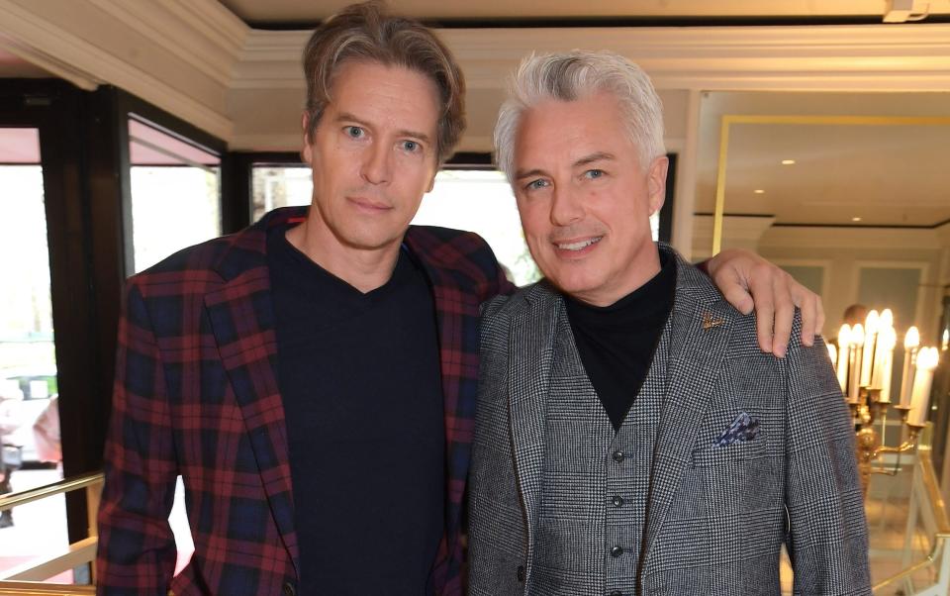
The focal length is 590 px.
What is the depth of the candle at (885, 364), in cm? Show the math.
Edges: (888, 326), (881, 402)
Physical span: about 35.8 cm
Span in the image = sqrt((888 - 881)^2 + (402 - 326)^2) = 76 px
Depth = focal length * physical span / span in the image = 590 * 35.8 / 76 = 277.9 cm
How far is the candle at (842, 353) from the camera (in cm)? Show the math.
Edges: (847, 323), (841, 390)
Physical span: about 32.5 cm
Span in the image = sqrt((847 - 841)^2 + (390 - 323)^2) = 67 px
Depth = focal length * physical span / span in the image = 590 * 32.5 / 67 = 286.2 cm
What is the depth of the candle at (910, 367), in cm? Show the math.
Edges: (914, 325), (903, 408)
Physical span: about 38.2 cm
Span in the image = sqrt((914 - 903)^2 + (408 - 325)^2) = 84 px
Depth = focal length * physical span / span in the image = 590 * 38.2 / 84 = 268.3 cm
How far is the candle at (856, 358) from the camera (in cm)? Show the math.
Edges: (858, 323), (851, 402)
Physical span: about 38.5 cm
Span in the image = sqrt((858 - 851)^2 + (402 - 323)^2) = 79 px
Depth = focal length * physical span / span in the image = 590 * 38.5 / 79 = 287.5 cm
